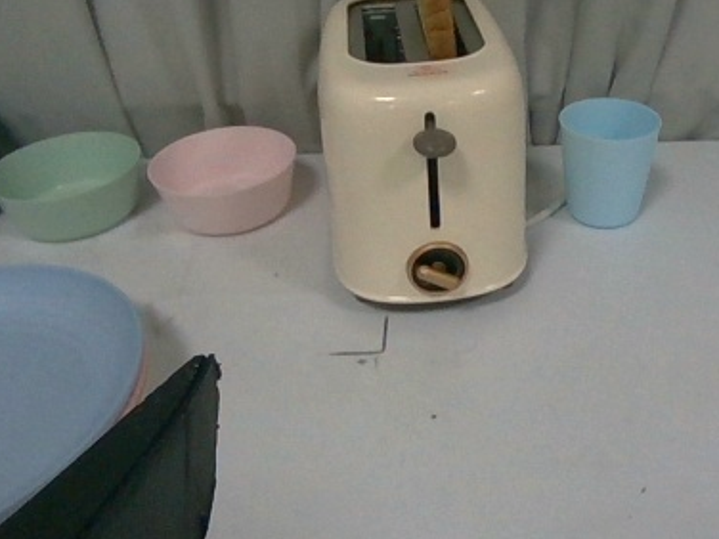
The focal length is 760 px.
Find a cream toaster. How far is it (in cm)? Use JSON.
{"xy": [421, 130], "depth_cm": 44.4}
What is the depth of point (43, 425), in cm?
42.4
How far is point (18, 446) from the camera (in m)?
0.413
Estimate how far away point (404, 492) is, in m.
0.386
